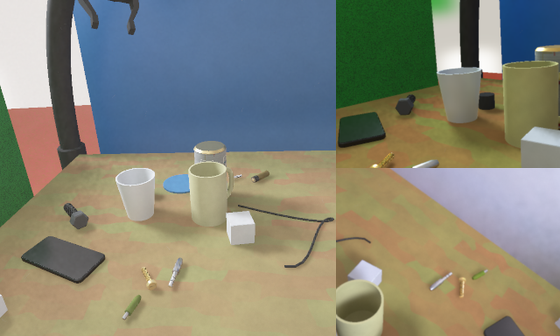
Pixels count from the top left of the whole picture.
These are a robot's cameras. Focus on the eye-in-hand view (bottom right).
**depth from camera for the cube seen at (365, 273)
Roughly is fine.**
~0.51 m.

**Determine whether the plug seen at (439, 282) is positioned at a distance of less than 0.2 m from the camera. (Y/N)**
N.

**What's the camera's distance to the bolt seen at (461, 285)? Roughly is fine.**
~0.56 m.

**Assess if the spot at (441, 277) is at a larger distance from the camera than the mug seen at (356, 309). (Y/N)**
Y.

